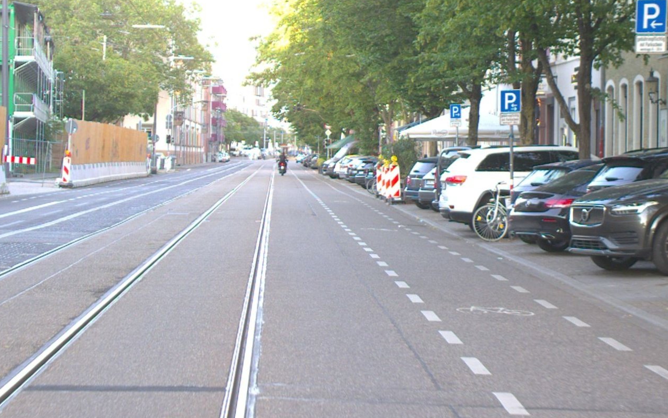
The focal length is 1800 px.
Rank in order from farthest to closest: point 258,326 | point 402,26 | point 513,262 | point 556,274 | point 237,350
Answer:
point 402,26
point 513,262
point 556,274
point 258,326
point 237,350

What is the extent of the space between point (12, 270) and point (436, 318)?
7.07 m

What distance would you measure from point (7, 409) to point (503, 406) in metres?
3.06

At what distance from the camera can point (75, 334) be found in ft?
49.0

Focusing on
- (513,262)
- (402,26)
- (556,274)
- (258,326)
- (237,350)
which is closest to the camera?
(237,350)

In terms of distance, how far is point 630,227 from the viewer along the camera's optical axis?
73.6ft

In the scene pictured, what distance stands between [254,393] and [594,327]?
6.16 meters

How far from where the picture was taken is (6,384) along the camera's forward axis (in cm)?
1176

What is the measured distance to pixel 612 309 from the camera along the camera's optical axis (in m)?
19.1

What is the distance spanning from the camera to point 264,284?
20.5 metres

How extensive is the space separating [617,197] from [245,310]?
733cm

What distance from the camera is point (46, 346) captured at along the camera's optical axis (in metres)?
14.0

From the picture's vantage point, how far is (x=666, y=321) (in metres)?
17.5

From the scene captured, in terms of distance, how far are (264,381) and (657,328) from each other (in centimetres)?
627

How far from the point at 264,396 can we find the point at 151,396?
728 mm

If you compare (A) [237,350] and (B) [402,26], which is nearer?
(A) [237,350]

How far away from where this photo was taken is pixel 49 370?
41.3 feet

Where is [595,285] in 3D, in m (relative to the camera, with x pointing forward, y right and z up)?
(21.98, 3.18, -0.92)

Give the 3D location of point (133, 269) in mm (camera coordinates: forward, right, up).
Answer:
(22726, -2532, -755)

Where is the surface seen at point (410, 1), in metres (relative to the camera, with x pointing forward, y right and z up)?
(52.83, 2.24, 6.05)

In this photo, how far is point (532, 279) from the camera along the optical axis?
76.2 feet

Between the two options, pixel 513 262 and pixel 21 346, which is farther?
pixel 513 262

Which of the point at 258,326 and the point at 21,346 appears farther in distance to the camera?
the point at 258,326
